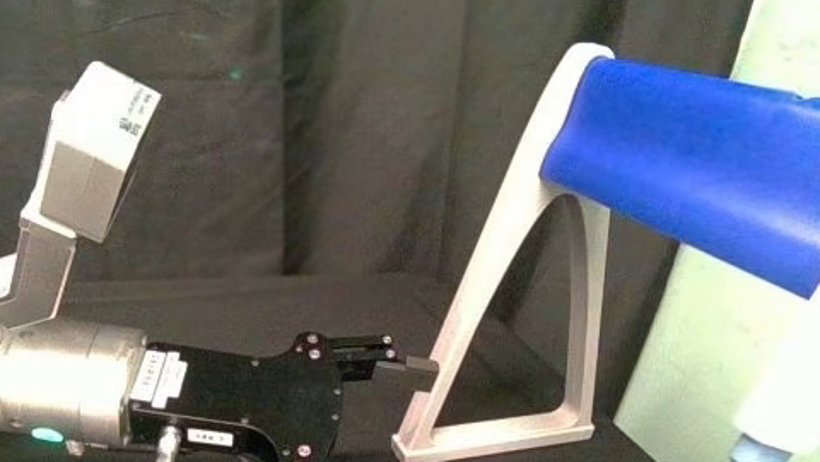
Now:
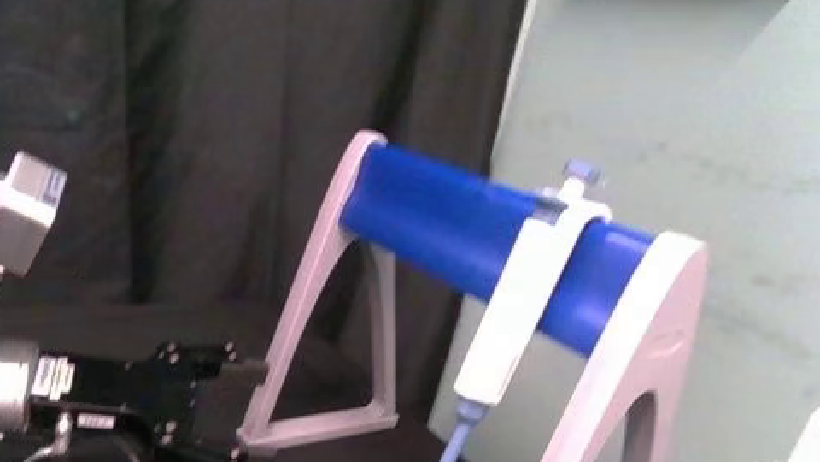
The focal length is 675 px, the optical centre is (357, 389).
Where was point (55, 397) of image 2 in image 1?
[160, 404]
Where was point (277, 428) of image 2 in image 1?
[443, 437]
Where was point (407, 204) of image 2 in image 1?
[650, 140]
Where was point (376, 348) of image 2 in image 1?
[575, 339]
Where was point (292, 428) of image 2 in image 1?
[462, 437]
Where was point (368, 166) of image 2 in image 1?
[588, 89]
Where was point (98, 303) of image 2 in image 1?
[246, 274]
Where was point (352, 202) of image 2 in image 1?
[563, 140]
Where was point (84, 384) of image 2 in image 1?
[197, 387]
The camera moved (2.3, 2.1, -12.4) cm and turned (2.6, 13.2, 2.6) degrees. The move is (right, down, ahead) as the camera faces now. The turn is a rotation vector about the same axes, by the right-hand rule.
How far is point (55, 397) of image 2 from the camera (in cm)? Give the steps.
In image 1: (160, 404)
Lens distortion: small
Corrected for the turn = (160, 404) rotated by (-2.6, -13.2, -2.6) degrees = (-23, 452)
Parallax in x = -23 − 55 = -78 px
Pixels from centre = -23 − 357 = -380 px
Depth = (focal length × move right − pixels from centre × move ahead) ÷ parallax = (675 × 2.3 − (-380) × (-12.4)) ÷ (-78) = (1552.5 − 4712) ÷ (-78) = -3159.5 ÷ (-78) = 40.5 cm
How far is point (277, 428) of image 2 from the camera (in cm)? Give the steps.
In image 1: (443, 437)
Lens distortion: small
Corrected for the turn = (443, 437) rotated by (-2.6, -13.2, -2.6) degrees = (290, 467)
Parallax in y = 467 − 428 = 39 px
Pixels from centre = 467 − 389 = 78 px
Depth = (focal length × move down − pixels from centre × move ahead) ÷ parallax = (675 × 2.1 − 78 × (-12.4)) ÷ 39 = (1417.5 − (-967.2)) ÷ 39 = 2384.7 ÷ 39 = 61.1 cm
